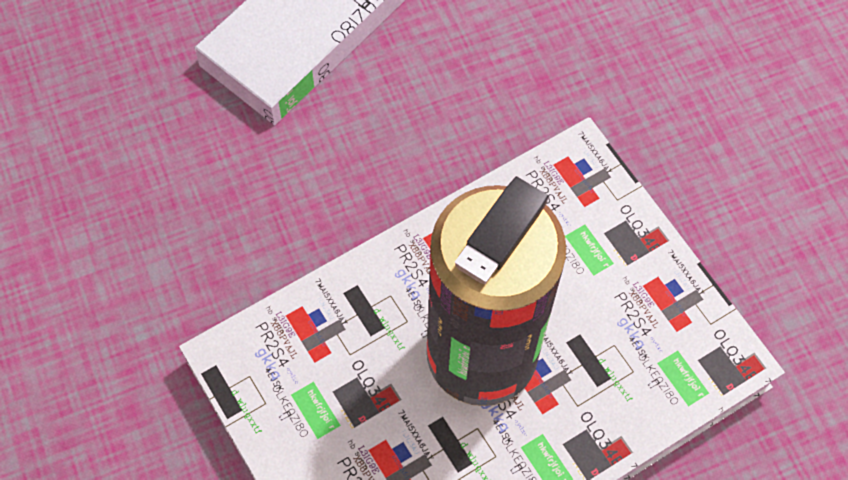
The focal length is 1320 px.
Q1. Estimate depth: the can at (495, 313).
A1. Approximately 50.8 cm.

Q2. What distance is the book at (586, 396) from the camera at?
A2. Approximately 62.6 cm.

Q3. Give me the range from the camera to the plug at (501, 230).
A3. Approximately 50.4 cm.

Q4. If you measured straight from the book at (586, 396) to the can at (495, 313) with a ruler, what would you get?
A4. Approximately 13.6 cm.

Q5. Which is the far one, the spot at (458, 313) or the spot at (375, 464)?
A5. The spot at (375, 464).

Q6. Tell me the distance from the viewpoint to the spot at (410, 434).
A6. Approximately 61.7 cm.

